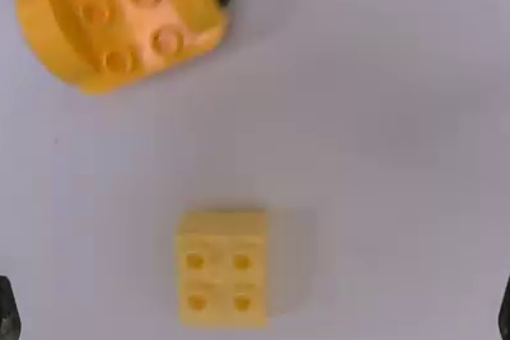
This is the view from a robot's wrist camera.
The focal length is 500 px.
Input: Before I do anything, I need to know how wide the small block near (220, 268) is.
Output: Around 3.1 centimeters.
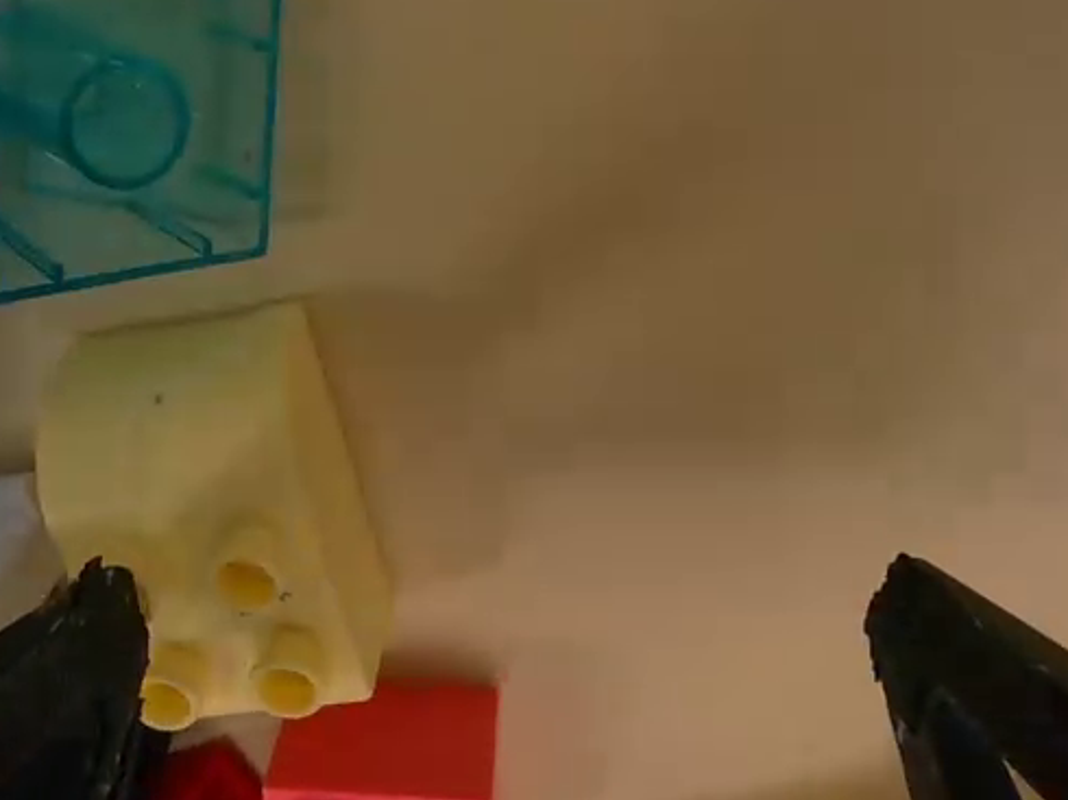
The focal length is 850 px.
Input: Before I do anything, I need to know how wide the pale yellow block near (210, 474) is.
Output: Around 4.0 centimeters.
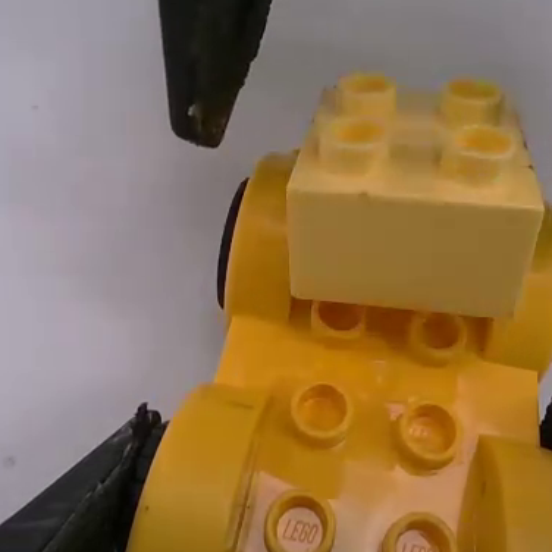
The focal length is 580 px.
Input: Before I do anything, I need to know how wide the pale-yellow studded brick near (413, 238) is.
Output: Around 3.3 centimeters.
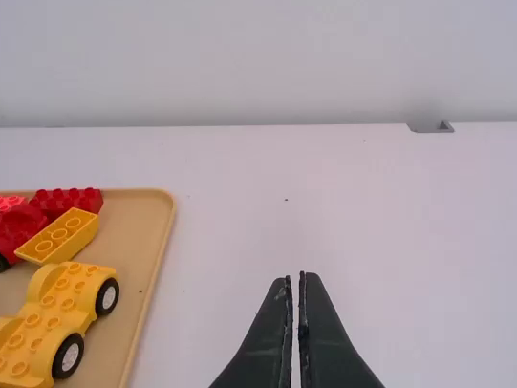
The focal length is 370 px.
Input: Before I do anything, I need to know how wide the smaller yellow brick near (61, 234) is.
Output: Around 3.6 centimeters.
